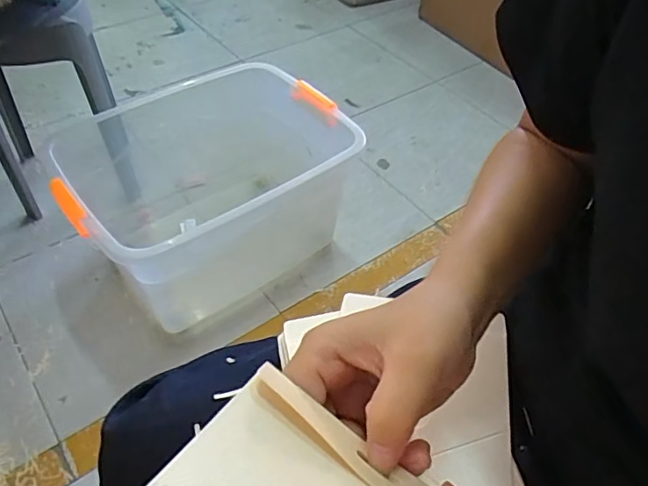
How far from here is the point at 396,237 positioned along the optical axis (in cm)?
123.6

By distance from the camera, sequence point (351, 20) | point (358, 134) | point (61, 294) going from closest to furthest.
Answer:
point (358, 134) < point (61, 294) < point (351, 20)

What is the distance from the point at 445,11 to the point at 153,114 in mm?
1090

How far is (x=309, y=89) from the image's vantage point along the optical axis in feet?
3.503

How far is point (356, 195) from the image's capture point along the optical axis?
1310 mm

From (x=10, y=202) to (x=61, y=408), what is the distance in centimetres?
53.7

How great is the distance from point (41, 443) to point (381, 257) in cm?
73.8

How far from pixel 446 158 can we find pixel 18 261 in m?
1.061

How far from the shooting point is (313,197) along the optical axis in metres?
1.000

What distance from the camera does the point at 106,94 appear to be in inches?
43.69

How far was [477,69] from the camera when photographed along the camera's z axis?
169.9cm

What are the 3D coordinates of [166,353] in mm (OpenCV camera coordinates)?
(-296, 207, 1002)

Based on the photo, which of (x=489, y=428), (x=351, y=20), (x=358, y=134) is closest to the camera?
(x=489, y=428)

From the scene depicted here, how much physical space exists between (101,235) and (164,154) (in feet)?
1.476

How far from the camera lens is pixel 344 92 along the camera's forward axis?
1607mm

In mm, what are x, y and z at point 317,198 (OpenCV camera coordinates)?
(-13, -85, 1019)

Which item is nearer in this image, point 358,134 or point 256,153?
point 358,134

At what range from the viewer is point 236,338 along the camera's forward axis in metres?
1.051

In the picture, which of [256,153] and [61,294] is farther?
[256,153]

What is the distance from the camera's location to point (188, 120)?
3.847 feet

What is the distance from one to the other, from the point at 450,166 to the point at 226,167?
22.86 inches

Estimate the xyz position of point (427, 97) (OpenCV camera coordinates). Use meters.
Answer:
(0.314, -0.443, 1.626)
